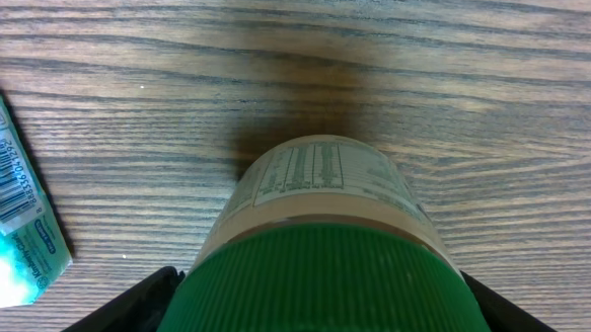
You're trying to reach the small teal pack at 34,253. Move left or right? For the small teal pack at 34,253, it's left.
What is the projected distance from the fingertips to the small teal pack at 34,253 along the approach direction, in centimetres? 2.0 centimetres along the approach axis.
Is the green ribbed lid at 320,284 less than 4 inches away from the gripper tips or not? Yes
